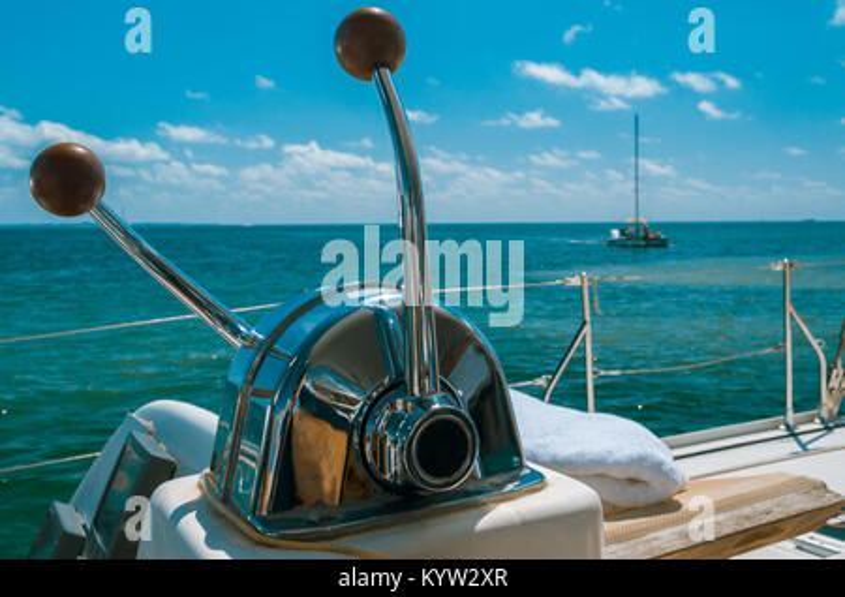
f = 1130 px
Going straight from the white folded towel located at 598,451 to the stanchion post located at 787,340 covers 252 cm.
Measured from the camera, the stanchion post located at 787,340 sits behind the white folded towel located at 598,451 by 231 cm.
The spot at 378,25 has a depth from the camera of 115 cm.
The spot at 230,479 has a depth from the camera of 116 cm.
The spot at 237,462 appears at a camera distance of 116 cm.
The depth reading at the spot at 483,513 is 115 cm.
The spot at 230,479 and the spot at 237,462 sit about 2 cm from each other.
